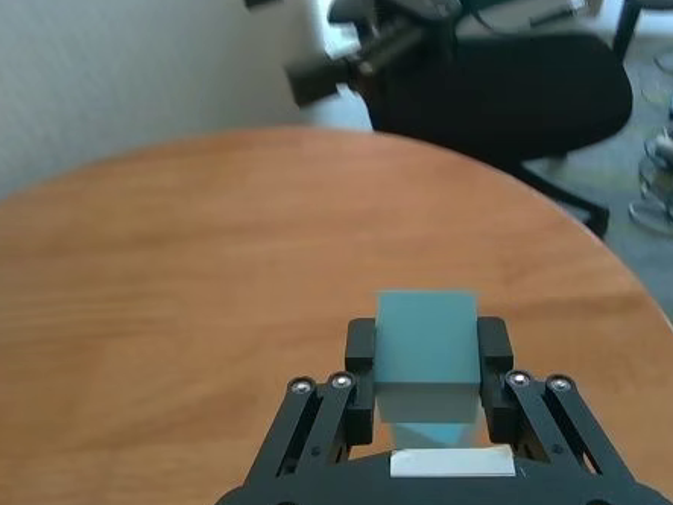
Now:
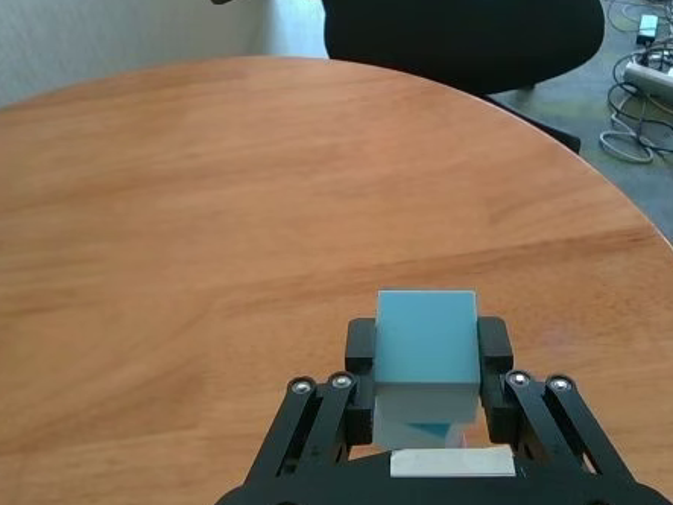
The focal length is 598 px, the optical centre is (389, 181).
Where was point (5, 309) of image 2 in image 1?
[96, 331]
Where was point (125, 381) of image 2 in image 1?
[194, 396]
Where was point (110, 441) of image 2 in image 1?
[180, 444]
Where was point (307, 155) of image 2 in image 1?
[351, 216]
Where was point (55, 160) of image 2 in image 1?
[138, 209]
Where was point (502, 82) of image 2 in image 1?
[535, 151]
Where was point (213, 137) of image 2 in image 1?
[272, 196]
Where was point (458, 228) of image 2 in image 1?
[477, 285]
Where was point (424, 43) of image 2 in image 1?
[460, 113]
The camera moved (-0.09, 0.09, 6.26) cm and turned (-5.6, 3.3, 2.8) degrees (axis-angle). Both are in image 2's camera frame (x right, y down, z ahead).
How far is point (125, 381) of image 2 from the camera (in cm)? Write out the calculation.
Match in image 1: (194, 396)
Lens distortion: small
Corrected for the turn = (194, 396) rotated by (5.6, -3.3, -2.8) degrees = (171, 345)
Disparity in x = 171 − 125 = 46 px
Pixels from centre = 171 − 389 = -218 px
Depth = (focal length × move right − pixels from centre × move ahead) / disparity = (598 × (-0.09) − (-218) × 6.26) / 46 = (-53.82 − (-1364.68)) / 46 = 1310.86 / 46 = 28.5 cm
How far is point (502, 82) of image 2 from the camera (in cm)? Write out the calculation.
Match in image 1: (535, 151)
Lens distortion: small
Corrected for the turn = (535, 151) rotated by (5.6, -3.3, -2.8) degrees = (497, 86)
Disparity in x = 497 − 502 = -5 px, too small to triangulate
Depth ≈ 111.1 cm
